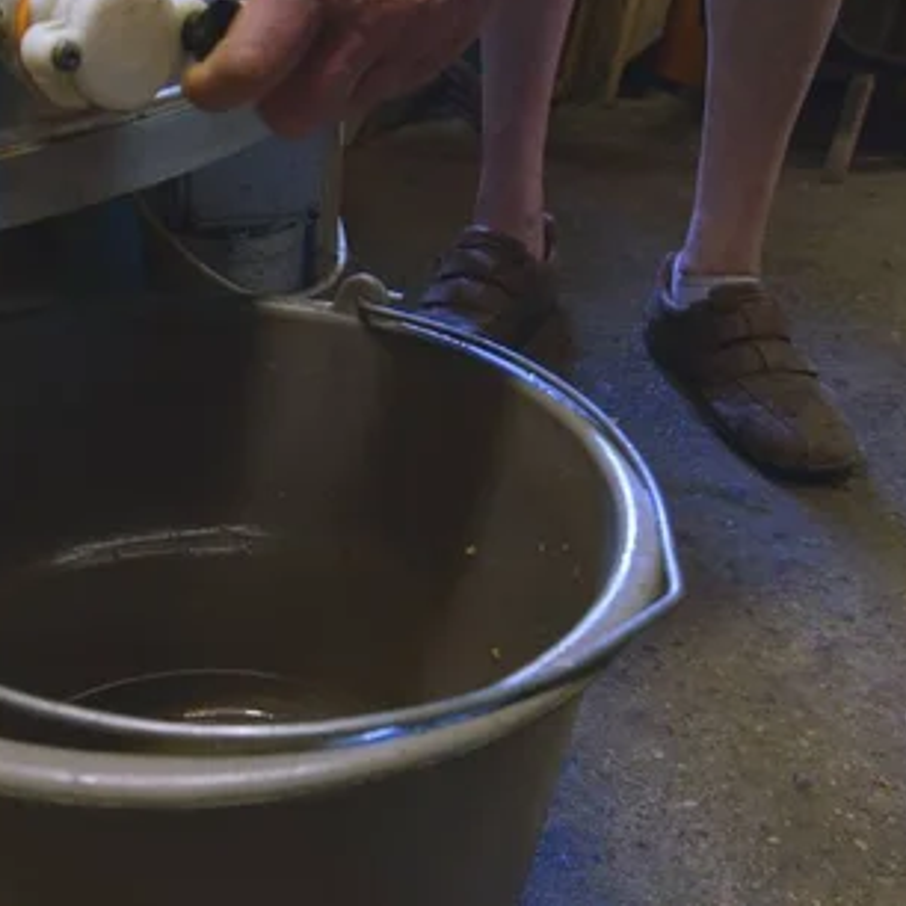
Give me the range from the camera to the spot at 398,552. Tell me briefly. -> 103.2 cm or so.
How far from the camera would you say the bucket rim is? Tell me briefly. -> Approximately 67.5 cm.
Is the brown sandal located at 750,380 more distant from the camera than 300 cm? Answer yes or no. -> no
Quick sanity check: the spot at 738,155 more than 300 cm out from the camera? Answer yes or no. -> no
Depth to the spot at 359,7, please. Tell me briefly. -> 78.7 cm, roughly.
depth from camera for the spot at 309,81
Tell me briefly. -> Depth: 80.4 cm.
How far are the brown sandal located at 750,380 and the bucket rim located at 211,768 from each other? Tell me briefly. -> Close to 79.3 cm.
